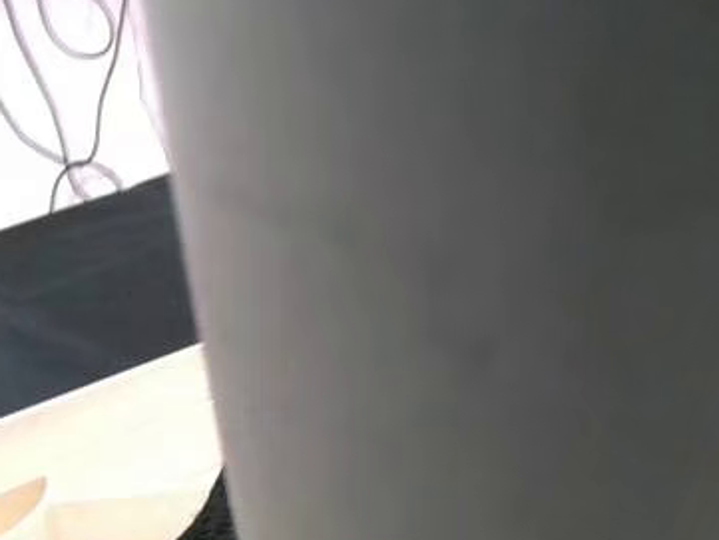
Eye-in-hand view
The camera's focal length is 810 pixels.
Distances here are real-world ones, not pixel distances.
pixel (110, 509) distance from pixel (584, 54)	13 inches
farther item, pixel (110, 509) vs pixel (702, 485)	Pixel (110, 509)
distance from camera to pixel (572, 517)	2 inches
